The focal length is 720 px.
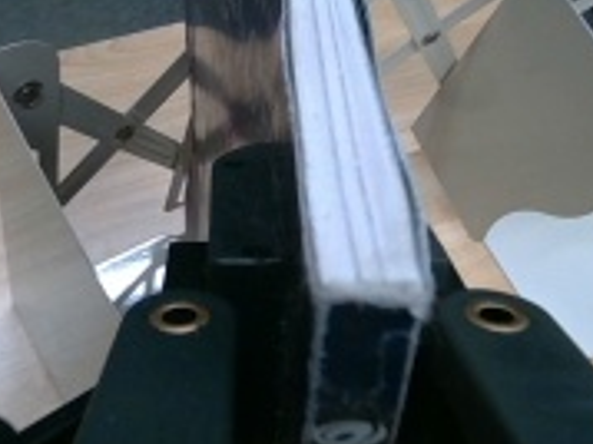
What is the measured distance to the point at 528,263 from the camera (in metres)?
0.420

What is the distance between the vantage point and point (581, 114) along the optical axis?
12.12 inches

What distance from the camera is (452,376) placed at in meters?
0.072

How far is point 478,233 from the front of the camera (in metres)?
0.400

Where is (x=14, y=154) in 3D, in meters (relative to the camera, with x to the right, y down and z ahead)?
(-0.076, -0.018, 0.187)

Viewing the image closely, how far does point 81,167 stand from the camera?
264 mm

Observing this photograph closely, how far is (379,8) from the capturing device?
19.11 inches

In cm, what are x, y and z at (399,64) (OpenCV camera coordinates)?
(6.5, -10.2, 46.4)

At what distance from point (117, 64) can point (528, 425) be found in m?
0.379

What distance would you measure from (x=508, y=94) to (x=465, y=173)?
6.1cm

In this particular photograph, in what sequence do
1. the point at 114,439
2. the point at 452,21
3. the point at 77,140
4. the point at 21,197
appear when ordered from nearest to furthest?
the point at 114,439 < the point at 21,197 < the point at 452,21 < the point at 77,140

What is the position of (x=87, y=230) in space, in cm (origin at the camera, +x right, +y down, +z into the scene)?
(-10.4, 0.4, 35.1)

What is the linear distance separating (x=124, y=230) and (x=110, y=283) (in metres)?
0.030

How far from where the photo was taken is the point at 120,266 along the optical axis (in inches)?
13.60

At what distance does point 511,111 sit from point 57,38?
103.0 centimetres

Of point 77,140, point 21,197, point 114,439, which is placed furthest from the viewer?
point 77,140

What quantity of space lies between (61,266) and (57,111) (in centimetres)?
5.7

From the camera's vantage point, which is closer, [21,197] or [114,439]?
[114,439]

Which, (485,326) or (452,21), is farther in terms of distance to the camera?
(452,21)

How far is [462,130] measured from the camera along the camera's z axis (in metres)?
0.381

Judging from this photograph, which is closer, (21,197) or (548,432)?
(548,432)

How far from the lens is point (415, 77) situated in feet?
1.518
